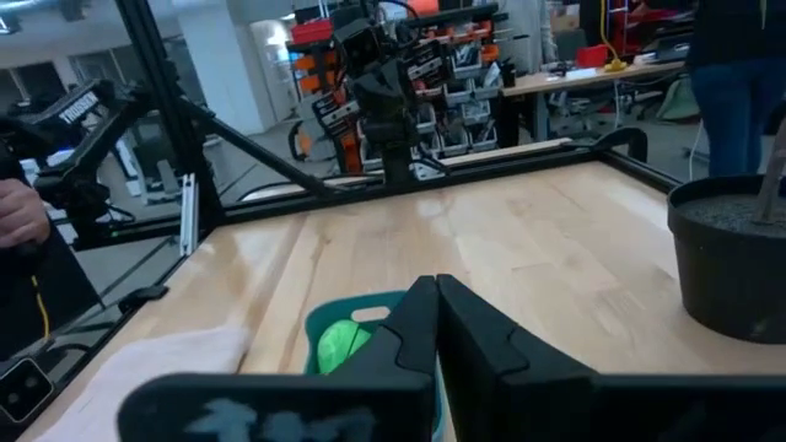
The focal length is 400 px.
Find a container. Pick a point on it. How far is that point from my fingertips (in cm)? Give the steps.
Where the fingertips would meet: at (432, 290), depth ≈ 10.9 cm
Container: at (730, 262), depth ≈ 27.1 cm
Ahead = object depth - fingertip depth = 27.1 - 10.9 = 16.2 cm
Right of the fingertips ≈ 22.0 cm
Down from the fingertips ≈ 0.9 cm
Total distance = √(ahead² + right² + down²) = √(16.2² + 22.0² + 0.9²) = 27.3 cm
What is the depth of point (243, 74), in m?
4.495
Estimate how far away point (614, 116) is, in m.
3.375
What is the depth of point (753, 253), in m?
0.257
